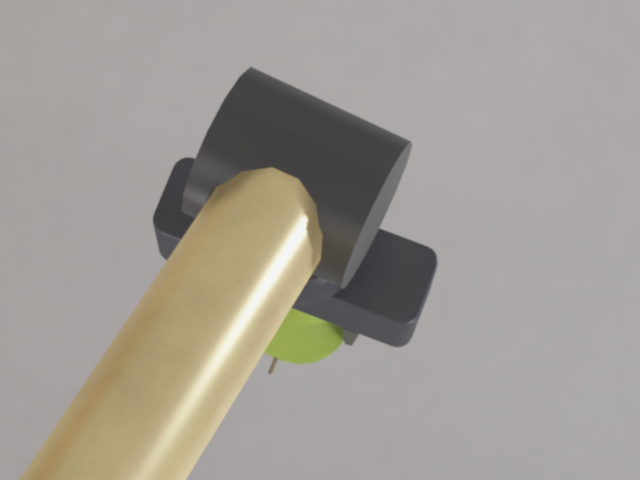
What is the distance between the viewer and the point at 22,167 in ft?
8.47

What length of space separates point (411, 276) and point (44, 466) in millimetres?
302

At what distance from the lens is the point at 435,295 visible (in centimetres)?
254.5

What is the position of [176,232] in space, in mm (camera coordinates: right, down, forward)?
(-72, -4, 1115)

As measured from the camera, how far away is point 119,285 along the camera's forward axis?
100.18 inches

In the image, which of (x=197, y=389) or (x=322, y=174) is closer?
(x=197, y=389)

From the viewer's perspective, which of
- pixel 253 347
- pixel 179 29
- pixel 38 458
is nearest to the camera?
pixel 38 458

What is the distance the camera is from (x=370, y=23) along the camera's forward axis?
263.5 centimetres

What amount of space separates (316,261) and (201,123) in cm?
164.0

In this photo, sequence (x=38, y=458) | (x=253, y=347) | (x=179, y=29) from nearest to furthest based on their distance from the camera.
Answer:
(x=38, y=458) → (x=253, y=347) → (x=179, y=29)

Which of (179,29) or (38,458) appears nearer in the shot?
(38,458)

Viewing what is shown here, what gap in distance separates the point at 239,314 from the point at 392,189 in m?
0.12

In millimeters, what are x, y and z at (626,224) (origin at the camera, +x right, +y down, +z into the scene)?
(353, -18, 2571)

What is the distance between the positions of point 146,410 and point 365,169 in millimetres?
158

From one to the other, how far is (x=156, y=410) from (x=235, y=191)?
4.83 inches

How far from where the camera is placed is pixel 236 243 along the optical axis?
93.7cm

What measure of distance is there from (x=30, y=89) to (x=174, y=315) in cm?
173.5

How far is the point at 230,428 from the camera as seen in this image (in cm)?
250.1

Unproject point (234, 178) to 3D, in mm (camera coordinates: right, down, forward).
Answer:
(-37, -27, 969)

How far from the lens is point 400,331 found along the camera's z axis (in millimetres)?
1124

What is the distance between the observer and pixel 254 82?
38.75 inches

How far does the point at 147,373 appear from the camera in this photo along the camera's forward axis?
34.97 inches
